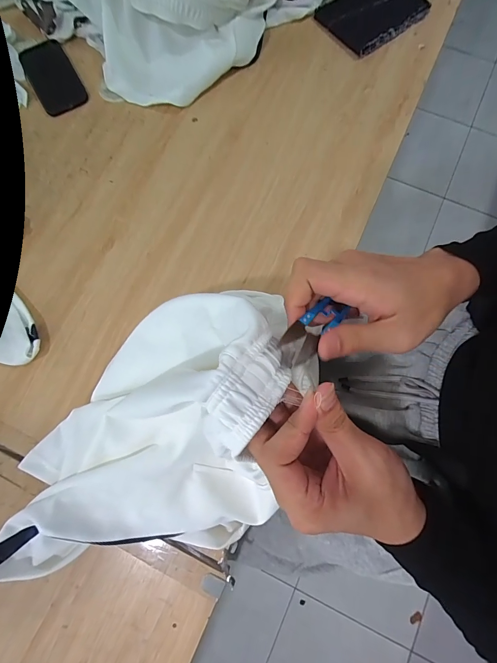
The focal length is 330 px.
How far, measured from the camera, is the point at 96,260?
0.52 m

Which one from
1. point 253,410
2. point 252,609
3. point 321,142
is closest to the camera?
point 253,410

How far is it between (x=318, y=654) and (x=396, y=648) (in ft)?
0.85

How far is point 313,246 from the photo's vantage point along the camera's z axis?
52.2cm

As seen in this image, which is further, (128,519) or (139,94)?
(139,94)

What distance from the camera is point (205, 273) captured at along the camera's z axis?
20.32 inches

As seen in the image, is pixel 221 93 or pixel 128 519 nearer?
pixel 128 519

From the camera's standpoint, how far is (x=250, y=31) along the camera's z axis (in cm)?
58.4

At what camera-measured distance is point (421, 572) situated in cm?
25.2

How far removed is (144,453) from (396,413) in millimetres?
297

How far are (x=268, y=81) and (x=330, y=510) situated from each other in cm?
68.3

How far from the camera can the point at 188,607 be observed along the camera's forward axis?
1.357 ft

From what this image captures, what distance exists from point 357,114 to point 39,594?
85.4 centimetres

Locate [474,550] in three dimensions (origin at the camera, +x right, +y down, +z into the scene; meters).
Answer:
(0.169, 0.164, 0.248)

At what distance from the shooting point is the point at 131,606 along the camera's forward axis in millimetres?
417

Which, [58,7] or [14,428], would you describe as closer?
[14,428]

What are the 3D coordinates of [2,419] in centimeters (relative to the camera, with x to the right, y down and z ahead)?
(-34.9, 12.5, 47.1)

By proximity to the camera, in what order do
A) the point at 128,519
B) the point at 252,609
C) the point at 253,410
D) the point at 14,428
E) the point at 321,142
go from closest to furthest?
the point at 253,410, the point at 128,519, the point at 14,428, the point at 321,142, the point at 252,609

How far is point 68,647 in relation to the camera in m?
0.41

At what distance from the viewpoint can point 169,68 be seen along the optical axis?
599 millimetres

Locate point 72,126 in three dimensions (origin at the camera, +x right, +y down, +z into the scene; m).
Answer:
(-0.310, -0.359, 0.583)

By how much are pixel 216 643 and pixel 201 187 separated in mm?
1403

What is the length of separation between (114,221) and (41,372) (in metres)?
0.26
